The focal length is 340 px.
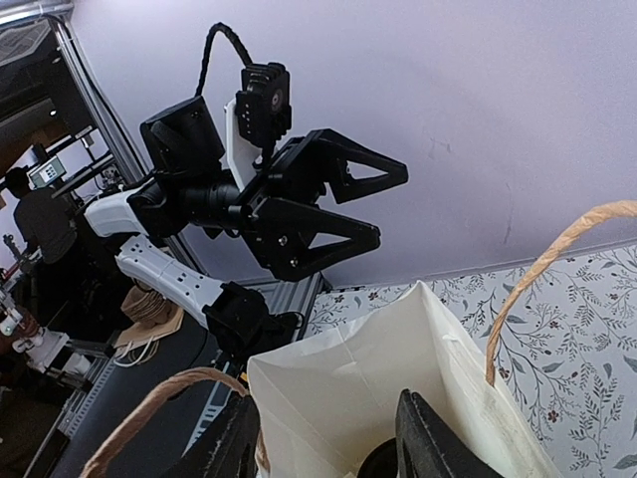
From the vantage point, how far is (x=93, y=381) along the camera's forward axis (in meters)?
0.637

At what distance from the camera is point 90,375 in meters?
0.658

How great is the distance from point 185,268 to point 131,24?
0.443m

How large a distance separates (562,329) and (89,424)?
87.7 cm

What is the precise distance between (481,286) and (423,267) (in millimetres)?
145

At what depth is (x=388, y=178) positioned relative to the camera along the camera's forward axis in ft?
0.845

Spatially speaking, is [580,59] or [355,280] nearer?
[580,59]

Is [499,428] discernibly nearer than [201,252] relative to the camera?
Yes

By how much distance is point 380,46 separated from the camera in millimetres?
416

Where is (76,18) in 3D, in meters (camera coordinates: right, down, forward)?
(-0.484, -0.433, 0.454)

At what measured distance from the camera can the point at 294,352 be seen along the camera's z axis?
0.617ft

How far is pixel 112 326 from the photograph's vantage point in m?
2.340

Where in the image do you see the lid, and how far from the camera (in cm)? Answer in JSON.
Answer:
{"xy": [383, 464], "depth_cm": 22.7}

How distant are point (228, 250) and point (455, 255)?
18.33 inches

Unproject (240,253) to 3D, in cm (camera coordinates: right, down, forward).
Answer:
(-17.1, 3.6, 71.5)

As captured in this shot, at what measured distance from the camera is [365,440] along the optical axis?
0.811 ft

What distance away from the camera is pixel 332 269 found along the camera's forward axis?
2.236 feet

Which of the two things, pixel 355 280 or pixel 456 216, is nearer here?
pixel 456 216
